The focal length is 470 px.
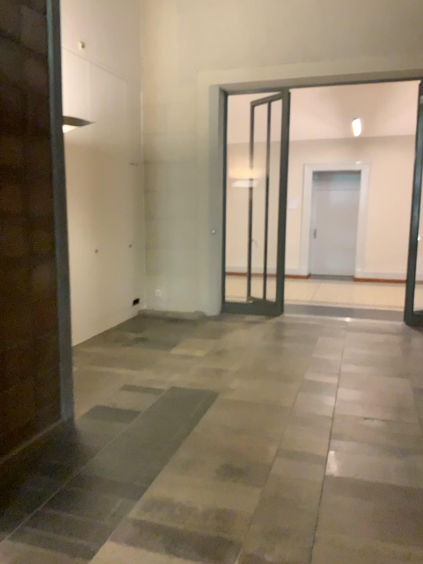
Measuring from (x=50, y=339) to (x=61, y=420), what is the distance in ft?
1.99

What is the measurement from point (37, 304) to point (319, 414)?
7.09 feet

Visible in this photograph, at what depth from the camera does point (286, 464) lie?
283 centimetres

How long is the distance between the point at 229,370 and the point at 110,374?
1.10 meters

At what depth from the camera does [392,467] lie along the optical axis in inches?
111

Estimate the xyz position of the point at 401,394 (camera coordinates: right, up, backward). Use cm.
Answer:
(157, -98, -391)

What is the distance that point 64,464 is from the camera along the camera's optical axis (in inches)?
111

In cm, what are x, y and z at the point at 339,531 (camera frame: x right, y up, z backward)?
(61, -122, -226)

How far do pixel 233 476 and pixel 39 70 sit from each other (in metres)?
2.68

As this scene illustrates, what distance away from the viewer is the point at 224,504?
2441 mm

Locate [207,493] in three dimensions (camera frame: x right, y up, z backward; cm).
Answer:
(-2, -117, -254)

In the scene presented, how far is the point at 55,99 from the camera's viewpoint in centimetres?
302

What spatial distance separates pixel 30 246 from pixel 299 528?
2180 millimetres

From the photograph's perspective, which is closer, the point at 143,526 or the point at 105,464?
the point at 143,526

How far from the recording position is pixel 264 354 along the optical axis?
494 centimetres

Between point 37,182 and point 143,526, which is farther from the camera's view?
point 37,182

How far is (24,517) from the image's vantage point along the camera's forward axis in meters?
2.34

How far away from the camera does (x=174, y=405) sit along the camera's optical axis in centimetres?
368

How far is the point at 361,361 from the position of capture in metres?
4.75

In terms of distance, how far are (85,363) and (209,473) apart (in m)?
2.22
